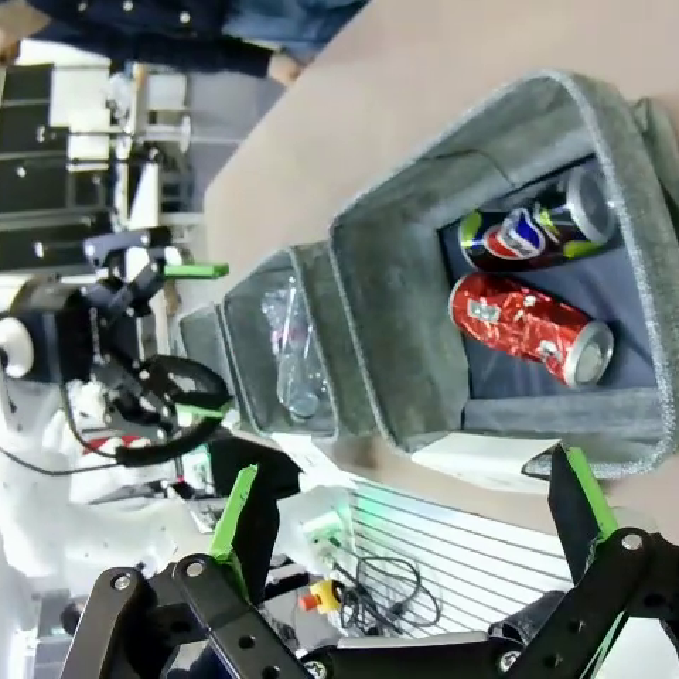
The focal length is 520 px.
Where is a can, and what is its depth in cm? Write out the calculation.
Position in the image: (514, 318)
Endpoints: (515, 356), (546, 294)
Span in the image = √((546 − 515)² + (356 − 294)²) = 69 px
Actual span ≈ 5.1 cm
Distance from the camera = focal length × actual span / span in the image = 520 × 5.1 / 69 = 38.4 cm
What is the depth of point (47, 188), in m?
4.326
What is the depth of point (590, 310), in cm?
35.6
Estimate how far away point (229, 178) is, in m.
1.024
